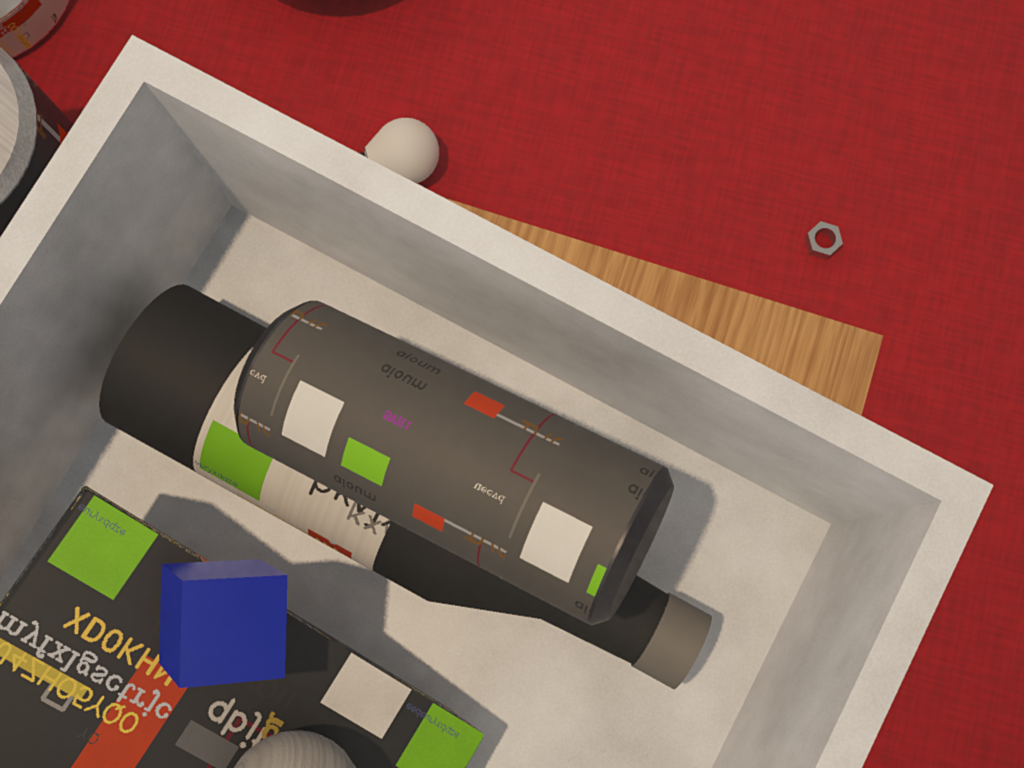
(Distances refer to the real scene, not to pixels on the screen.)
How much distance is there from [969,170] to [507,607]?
0.270 meters

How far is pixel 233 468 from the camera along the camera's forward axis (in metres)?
0.404

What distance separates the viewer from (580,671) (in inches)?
17.38

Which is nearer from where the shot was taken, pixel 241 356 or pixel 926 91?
pixel 241 356

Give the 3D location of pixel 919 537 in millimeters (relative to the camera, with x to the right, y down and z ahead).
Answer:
(121, 46, 339)

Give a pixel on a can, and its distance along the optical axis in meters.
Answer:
(453, 458), 0.333 meters

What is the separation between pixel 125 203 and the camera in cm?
38.8

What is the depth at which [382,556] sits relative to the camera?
1.315 feet

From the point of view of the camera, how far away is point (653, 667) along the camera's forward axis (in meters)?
0.403

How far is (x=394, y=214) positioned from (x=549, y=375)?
130mm

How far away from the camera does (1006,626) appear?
44.8 centimetres

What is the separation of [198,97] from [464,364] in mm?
155

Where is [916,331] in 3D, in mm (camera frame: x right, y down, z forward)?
(167, -22, 470)

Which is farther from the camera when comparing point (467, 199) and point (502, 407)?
point (467, 199)

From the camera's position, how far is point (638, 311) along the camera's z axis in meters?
0.347

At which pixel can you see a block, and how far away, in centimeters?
(222, 622), 33.8 centimeters

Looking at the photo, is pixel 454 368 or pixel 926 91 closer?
pixel 454 368

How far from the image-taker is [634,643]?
0.402m

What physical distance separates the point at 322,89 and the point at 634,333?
21.5 centimetres
